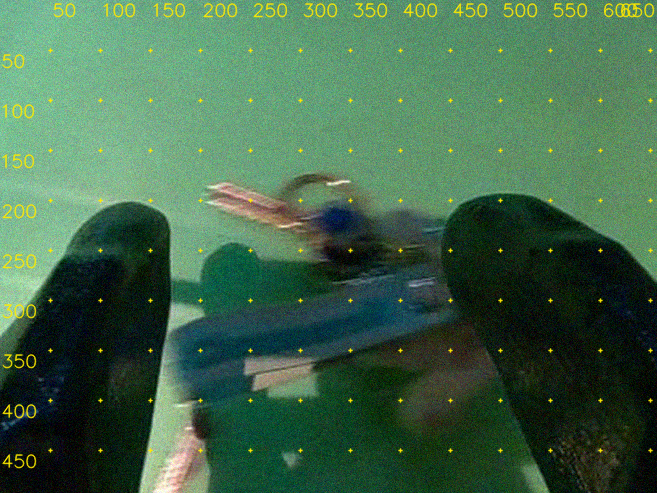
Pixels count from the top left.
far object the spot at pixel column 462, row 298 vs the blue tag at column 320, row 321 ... The blue tag at column 320, row 321
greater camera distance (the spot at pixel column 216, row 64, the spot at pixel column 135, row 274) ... The spot at pixel column 216, row 64
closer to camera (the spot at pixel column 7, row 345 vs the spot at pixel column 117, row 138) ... The spot at pixel column 7, row 345
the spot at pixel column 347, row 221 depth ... 154 mm
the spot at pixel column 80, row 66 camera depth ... 157 mm
